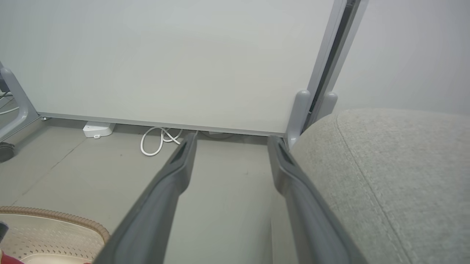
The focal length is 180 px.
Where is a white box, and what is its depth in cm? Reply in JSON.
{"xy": [98, 128], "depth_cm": 66.3}
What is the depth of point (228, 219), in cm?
45.9
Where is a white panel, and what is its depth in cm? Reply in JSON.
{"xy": [165, 62], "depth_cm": 50.1}
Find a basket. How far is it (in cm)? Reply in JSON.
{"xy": [54, 216], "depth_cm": 28.2}
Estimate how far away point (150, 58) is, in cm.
49.6
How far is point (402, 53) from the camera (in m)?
0.438
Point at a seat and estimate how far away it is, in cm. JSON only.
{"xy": [396, 172], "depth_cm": 14.8}
